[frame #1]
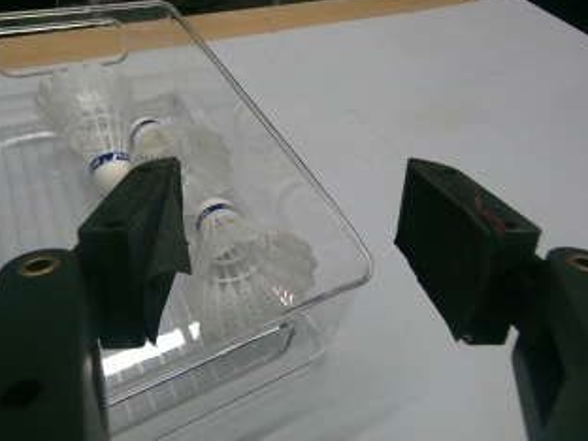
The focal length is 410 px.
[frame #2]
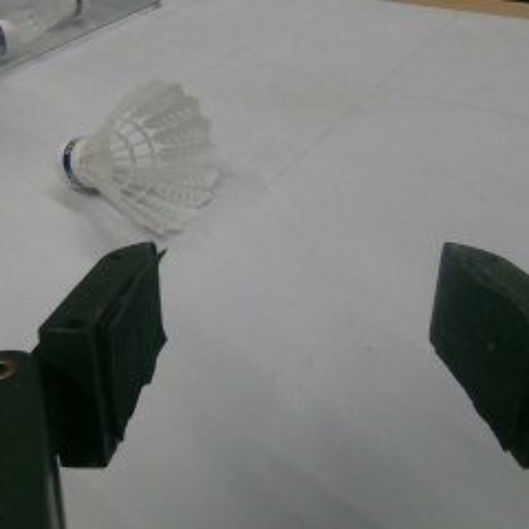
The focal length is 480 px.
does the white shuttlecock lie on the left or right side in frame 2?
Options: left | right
left

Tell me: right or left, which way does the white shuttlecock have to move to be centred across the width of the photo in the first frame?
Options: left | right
right

